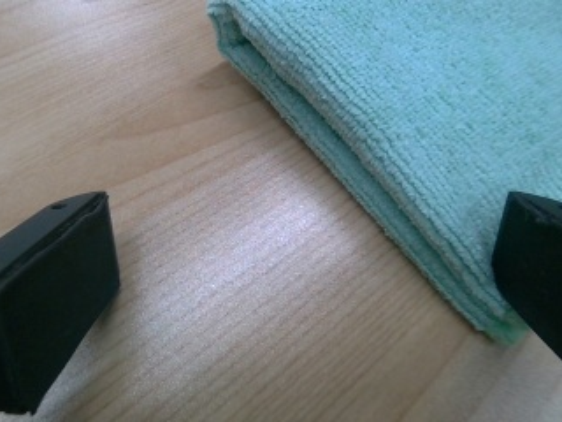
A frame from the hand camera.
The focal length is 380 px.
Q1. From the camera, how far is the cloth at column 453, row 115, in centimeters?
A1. 9.4

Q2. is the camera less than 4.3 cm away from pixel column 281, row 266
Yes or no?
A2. No

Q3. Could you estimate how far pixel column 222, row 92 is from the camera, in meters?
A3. 0.120

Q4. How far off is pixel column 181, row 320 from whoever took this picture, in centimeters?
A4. 9.2

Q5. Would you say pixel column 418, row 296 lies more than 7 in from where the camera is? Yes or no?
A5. No

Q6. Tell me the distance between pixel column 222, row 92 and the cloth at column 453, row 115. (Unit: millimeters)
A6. 68

